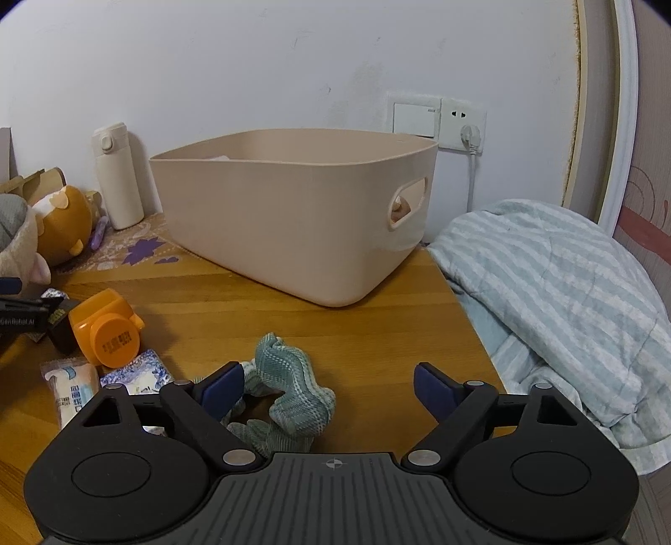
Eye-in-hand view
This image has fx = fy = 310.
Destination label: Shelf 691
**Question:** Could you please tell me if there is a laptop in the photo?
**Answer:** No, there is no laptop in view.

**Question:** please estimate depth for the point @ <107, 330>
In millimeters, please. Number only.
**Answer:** 167

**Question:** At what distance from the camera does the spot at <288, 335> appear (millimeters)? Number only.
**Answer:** 231

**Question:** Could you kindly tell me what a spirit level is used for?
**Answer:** A spirit level is used to check whether a surface is perfectly horizontal or vertical.

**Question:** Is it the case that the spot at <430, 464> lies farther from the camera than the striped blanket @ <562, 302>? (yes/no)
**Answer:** No.

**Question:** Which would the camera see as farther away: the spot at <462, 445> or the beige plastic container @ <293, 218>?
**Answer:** beige plastic container @ <293, 218>

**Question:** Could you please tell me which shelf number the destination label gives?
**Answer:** The label gives shelf 691.

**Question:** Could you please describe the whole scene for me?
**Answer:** A wooden surface against a white wall holds a large beige bin, a pale bottle, plush toys and various small items. Striped fabric is bunched up to the right, and a black gripper with two arms reaches in from the bottom of the photo.

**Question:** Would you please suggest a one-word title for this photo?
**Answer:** Tabletop

